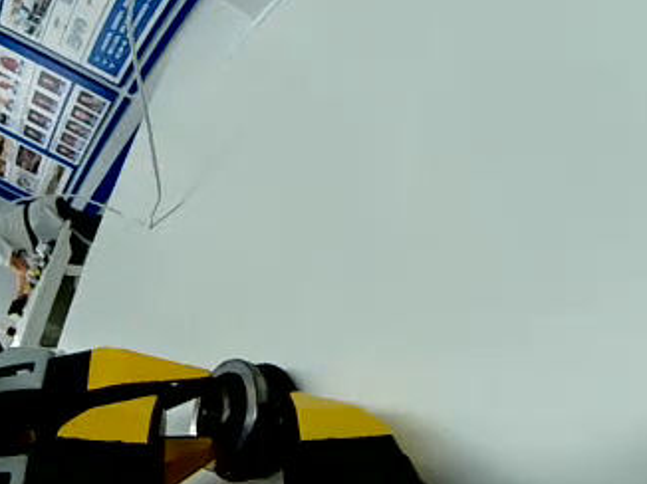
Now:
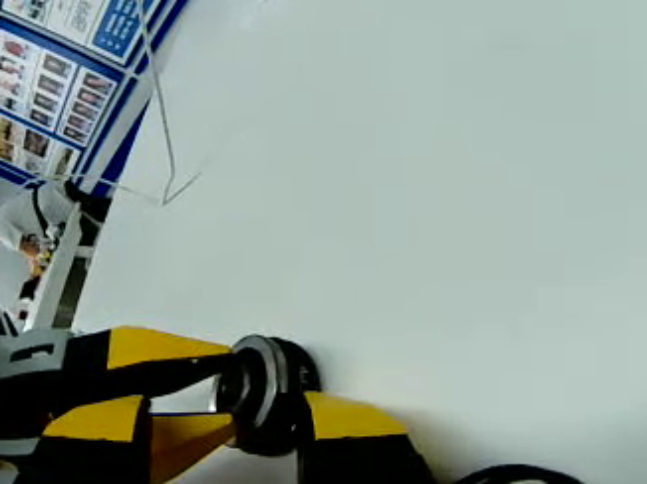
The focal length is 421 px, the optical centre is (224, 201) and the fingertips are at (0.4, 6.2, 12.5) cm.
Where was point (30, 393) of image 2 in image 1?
[13, 411]
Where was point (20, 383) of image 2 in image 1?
[2, 401]
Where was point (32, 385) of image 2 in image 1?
[15, 403]
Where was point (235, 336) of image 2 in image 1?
[216, 360]
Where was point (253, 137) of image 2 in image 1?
[239, 163]
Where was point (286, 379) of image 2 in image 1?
[266, 403]
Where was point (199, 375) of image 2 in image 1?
[180, 398]
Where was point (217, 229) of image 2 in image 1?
[201, 254]
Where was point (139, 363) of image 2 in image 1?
[119, 385]
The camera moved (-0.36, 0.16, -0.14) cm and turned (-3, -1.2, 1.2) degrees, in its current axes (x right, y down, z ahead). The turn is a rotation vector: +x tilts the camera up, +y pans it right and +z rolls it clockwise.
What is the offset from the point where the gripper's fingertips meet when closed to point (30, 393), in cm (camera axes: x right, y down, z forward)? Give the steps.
Same point in image 1: (13, 411)
Lens distortion: too large to triangulate
Depth by eye ≈ 15.2 cm
Right of the camera ≈ -8.2 cm
Down from the camera ≈ 8.2 cm
From the fingertips = (right, down, depth) - fingertips = (-8.2, 8.2, 15.2) - (0.4, 6.2, 12.5) = (-8.6, 2.0, 2.7) cm
Between the fingers? no
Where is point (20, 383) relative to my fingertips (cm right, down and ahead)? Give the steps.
Same point in image 1: (2, 401)
Lens distortion: too large to triangulate
Depth by eye ≈ 15.0 cm
Right of the camera ≈ -8.5 cm
Down from the camera ≈ 7.7 cm
From the fingertips = (right, down, depth) - fingertips = (-8.5, 7.7, 15.0) - (0.4, 6.2, 12.5) = (-8.9, 1.5, 2.5) cm
Between the fingers? no
